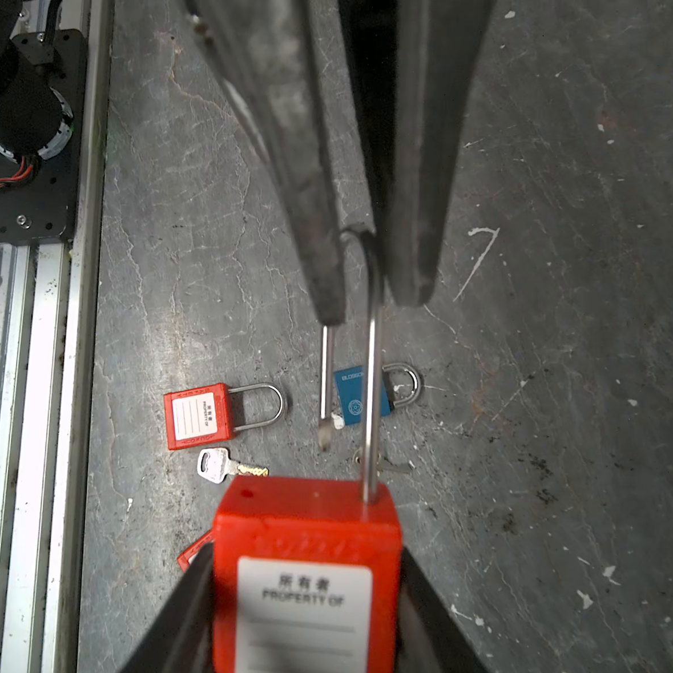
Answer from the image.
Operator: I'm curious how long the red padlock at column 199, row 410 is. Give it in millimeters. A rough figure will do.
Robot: 87 mm.
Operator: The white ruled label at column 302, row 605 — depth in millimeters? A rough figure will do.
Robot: 78 mm.
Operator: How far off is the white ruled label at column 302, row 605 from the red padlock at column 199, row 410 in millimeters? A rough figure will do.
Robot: 212 mm.
